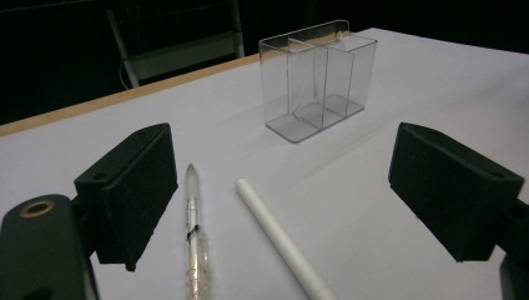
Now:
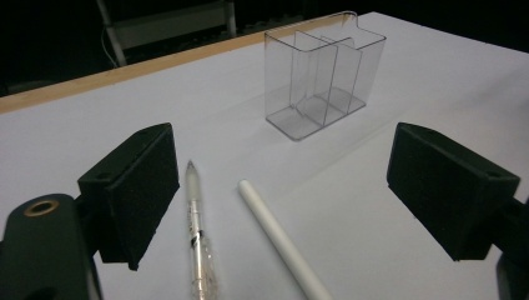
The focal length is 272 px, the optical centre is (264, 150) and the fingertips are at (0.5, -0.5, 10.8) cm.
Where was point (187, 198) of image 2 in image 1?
[185, 196]
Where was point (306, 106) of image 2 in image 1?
[303, 111]
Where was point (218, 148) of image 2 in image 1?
[219, 152]
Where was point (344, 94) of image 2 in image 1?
[341, 99]
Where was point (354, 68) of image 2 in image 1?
[348, 71]
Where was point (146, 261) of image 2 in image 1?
[143, 258]
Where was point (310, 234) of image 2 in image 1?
[307, 228]
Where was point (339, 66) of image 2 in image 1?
[332, 70]
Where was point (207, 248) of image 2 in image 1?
[203, 242]
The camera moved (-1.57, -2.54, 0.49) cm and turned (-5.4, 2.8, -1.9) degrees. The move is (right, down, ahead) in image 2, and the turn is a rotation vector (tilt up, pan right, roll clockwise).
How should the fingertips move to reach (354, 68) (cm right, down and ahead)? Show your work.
In image 1: (348, 71)
Lens distortion: small
Without the rotation = (348, 71) rotated by (5.4, -2.8, 1.9) degrees = (339, 46)
Disparity in y = 46 - 68 = -22 px
Pixels from centre = 46 - 150 = -104 px
Depth = (focal length × move down - pixels from centre × move ahead) / disparity = (272 × (-2.54) - (-104) × 0.49) / (-22) = (-690.88 - (-50.96)) / (-22) = -639.92 / (-22) = 29.1 cm
Right of the camera = (x - centre x) × depth / focal length = (354 - 264) × 29.1 / 272 = 9.6 cm
Down from the camera = (y - centre y) × depth / focal length = (68 - 150) × 29.1 / 272 = -8.8 cm
Offset = (right, down, depth) - fingertips = (9.6, -8.8, 29.1) - (0.5, -0.5, 10.8) = (9.1, -8.3, 18.3) cm
Between the fingers? no
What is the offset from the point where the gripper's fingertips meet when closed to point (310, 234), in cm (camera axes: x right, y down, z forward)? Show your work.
In image 1: (307, 228)
Lens distortion: small
Without the rotation = (307, 228) rotated by (5.4, -2.8, 1.9) degrees = (291, 202)
Disparity in y = 202 - 234 = -32 px
Pixels from centre = 202 - 150 = 52 px
Depth = (focal length × move down - pixels from centre × move ahead) / disparity = (272 × (-2.54) - 52 × 0.49) / (-32) = (-690.88 - 25.48) / (-32) = -716.36 / (-32) = 22.4 cm
Right of the camera = (x - centre x) × depth / focal length = (310 - 264) × 22.4 / 272 = 3.8 cm
Down from the camera = (y - centre y) × depth / focal length = (234 - 150) × 22.4 / 272 = 6.9 cm
Offset = (right, down, depth) - fingertips = (3.8, 6.9, 22.4) - (0.5, -0.5, 10.8) = (3.3, 7.4, 11.6) cm
Between the fingers? no
